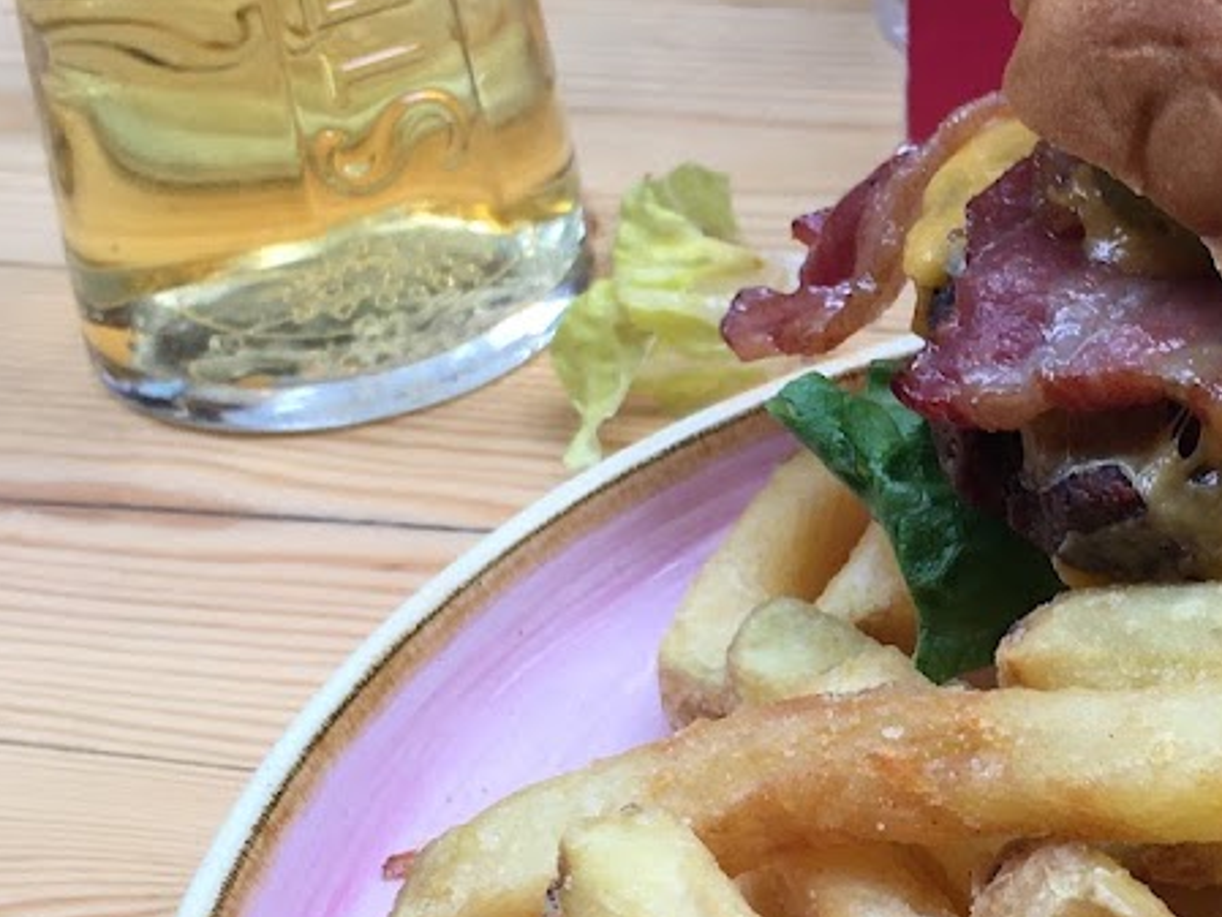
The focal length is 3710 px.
Work out how much farther the glass base at x=360, y=363 lies from the camera than the french fry at x=902, y=787 does.
~173 mm
What distance separates the surface at x=352, y=262 from the camera?
~514 mm
What's the spatial distance between the french fry at x=902, y=787 and the glass base at x=360, y=363?
~198 mm
